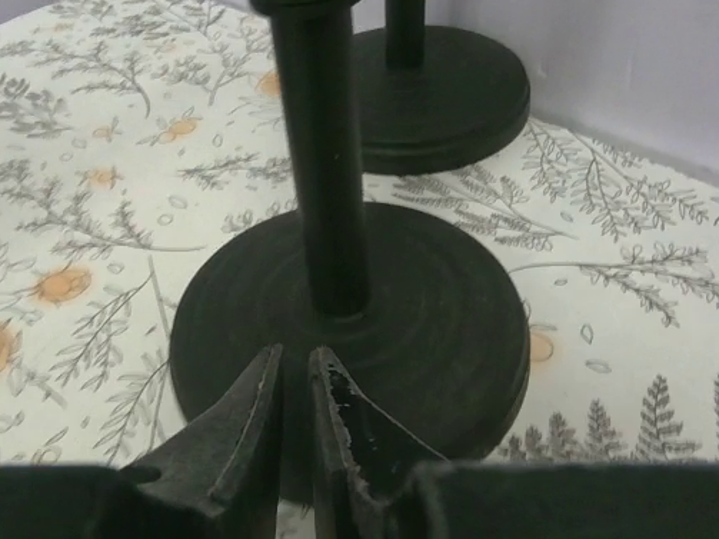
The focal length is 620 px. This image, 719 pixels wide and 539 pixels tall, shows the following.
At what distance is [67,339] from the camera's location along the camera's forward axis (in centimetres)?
20.3

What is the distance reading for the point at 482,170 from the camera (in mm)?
257

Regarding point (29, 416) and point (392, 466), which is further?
point (29, 416)

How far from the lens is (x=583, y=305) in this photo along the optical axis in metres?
0.204

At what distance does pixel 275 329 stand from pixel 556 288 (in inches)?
3.75

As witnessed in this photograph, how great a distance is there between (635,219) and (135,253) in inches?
7.30

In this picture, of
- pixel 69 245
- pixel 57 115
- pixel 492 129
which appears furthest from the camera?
pixel 57 115

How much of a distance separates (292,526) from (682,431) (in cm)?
10.6

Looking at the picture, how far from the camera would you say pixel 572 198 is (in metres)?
0.243

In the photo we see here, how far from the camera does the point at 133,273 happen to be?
225 millimetres

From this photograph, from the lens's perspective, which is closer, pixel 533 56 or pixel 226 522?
pixel 226 522

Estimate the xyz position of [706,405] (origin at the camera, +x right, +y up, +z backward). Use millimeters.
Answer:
(94, -37, -177)

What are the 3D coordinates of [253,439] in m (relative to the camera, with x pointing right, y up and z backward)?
(-0.016, -0.025, -0.090)

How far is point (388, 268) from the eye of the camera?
19.5 cm

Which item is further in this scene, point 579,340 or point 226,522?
point 579,340

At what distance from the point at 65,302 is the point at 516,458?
0.161 metres

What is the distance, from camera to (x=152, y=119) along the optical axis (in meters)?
0.303

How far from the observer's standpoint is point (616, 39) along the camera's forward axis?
0.876 feet

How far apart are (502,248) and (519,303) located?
4.1 cm

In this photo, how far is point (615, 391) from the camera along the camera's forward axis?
181 millimetres

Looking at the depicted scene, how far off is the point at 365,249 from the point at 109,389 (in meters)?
0.094

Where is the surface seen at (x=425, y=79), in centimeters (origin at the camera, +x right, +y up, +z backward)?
(2.8, 8.3, -27.7)

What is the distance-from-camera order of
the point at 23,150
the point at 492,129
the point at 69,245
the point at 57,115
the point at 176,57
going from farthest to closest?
the point at 176,57
the point at 57,115
the point at 23,150
the point at 492,129
the point at 69,245
